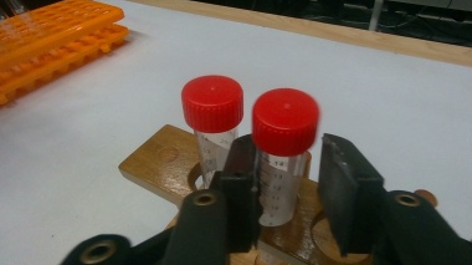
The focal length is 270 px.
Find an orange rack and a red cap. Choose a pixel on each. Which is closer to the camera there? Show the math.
Orange rack: at (59, 35), depth ≈ 33.2 cm
Red cap: at (286, 113), depth ≈ 6.9 cm
Comparison: 6.9 < 33.2
Closer to the camera: red cap
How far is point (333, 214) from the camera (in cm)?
8.3
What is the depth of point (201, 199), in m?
0.070
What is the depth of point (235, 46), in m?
0.386
